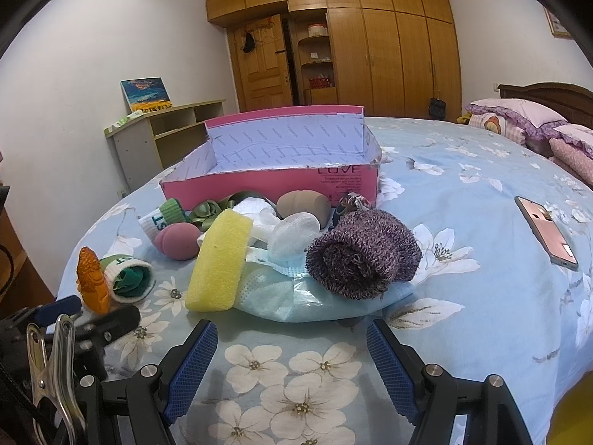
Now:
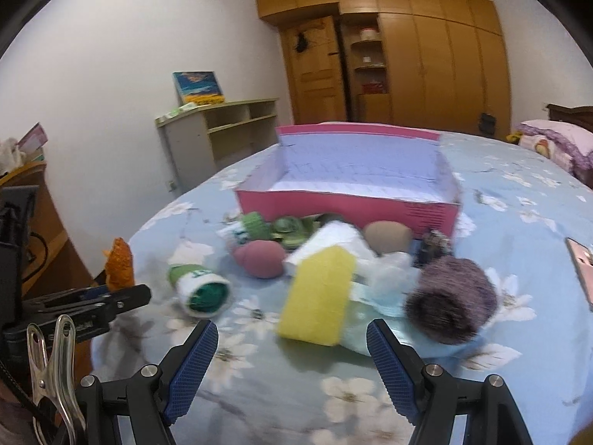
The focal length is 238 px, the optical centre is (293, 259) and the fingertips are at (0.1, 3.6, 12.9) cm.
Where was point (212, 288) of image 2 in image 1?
[133, 270]
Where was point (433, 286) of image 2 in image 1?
[330, 235]
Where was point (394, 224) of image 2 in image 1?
[306, 192]
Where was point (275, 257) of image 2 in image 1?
[191, 237]
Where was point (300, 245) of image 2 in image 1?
[212, 222]
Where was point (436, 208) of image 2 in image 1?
[352, 171]
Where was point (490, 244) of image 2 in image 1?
[421, 204]
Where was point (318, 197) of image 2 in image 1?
[232, 177]
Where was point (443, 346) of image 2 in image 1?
[359, 303]
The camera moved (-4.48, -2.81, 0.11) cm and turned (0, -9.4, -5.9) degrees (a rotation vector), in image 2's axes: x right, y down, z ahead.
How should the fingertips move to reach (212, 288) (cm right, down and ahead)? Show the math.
Match in image 1: (133, 270)
Lens distortion: large, but it mostly cancels out here
Corrected for the turn = (133, 270) rotated by (0, 9.4, 5.9) degrees = (184, 256)
Disparity in y = 256 - 288 = -32 px
Pixels from centre = 256 - 259 = -3 px
Depth = (focal length * move down - pixels from centre * move ahead) / disparity = (238 * (-2.81) - (-3) * 0.11) / (-32) = (-668.78 - (-0.33)) / (-32) = -668.45 / (-32) = 20.9 cm
Right of the camera ≈ -7.4 cm
Down from the camera ≈ 2.6 cm
From the fingertips = (right, down, depth) - fingertips = (-7.4, 2.6, 20.9) - (0.1, 3.6, 12.9) = (-7.5, -1.0, 8.0) cm
Between the fingers? no
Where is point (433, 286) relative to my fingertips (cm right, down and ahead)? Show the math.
Match in image 1: (330, 235)
Lens distortion: too large to triangulate
Depth ≈ 13.1 cm
Right of the camera ≈ 8.9 cm
Down from the camera ≈ 1.7 cm
From the fingertips = (right, down, depth) - fingertips = (8.9, 1.7, 13.1) - (0.1, 3.6, 12.9) = (8.8, -1.9, 0.2) cm
Between the fingers? no
